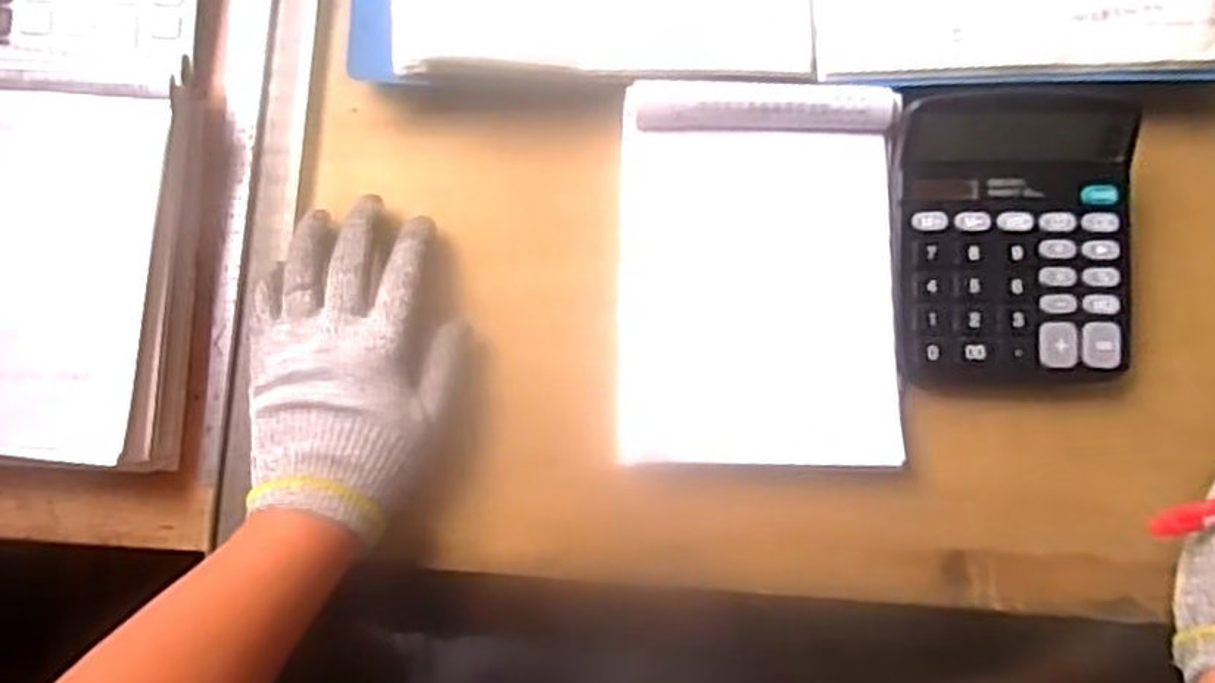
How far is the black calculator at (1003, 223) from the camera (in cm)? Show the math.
Edge pixels: (1017, 91), (1017, 391)
True span ≈ 15.2 cm
Span in pixels = 391 - 91 = 300 px
Focal length ≈ 940 px
Depth = focal length * true span / span in pixels = 940 * 15.2 / 300 = 47.6 cm
